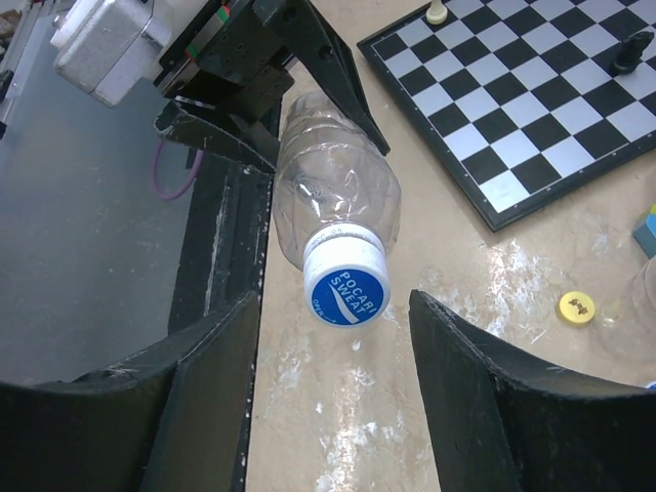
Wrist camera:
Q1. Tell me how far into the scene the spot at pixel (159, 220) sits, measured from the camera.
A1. The depth is 521 mm.

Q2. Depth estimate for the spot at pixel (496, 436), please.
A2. It's 65 mm away.

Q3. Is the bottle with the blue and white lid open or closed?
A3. Closed

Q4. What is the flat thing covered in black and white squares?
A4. It is a chessboard.

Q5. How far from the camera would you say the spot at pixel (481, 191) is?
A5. Roughly 409 mm.

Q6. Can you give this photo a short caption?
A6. Robot gripper holding a capped plastic bottle

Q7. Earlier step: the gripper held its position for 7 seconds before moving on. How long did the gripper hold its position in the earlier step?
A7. 7 seconds

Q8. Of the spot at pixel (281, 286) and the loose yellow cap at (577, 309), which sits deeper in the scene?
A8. The spot at pixel (281, 286), by depth.

